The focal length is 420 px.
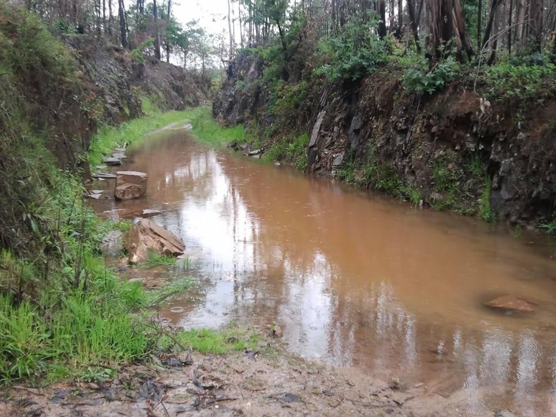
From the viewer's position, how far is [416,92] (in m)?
10.9

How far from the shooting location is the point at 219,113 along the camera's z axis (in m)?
31.7

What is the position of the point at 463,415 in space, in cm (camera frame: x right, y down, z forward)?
(140, 156, 318)

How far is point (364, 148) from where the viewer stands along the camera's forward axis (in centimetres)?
1283

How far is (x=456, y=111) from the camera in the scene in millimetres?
9617

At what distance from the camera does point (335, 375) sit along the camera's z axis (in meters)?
3.69

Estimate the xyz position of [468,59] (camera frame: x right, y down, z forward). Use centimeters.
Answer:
(458, -357, 1010)

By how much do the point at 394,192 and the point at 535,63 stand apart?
4175 millimetres

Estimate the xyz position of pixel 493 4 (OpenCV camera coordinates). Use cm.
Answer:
(499, -472, 971)

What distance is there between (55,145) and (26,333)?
660 cm

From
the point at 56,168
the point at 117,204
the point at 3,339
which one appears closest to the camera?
the point at 3,339

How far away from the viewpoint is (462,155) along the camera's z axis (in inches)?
378

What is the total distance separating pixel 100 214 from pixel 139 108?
24.1 meters

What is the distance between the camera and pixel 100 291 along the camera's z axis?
4.64 meters

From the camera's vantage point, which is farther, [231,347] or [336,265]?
[336,265]

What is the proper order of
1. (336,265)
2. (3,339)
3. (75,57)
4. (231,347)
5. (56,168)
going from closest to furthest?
(3,339), (231,347), (336,265), (56,168), (75,57)

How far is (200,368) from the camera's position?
355cm

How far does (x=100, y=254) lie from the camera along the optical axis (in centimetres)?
640

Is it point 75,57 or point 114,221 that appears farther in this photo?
point 75,57

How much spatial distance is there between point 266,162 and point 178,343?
1414cm

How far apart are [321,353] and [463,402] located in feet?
4.27

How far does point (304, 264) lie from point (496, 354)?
3.07 m

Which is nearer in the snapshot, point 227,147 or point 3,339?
point 3,339
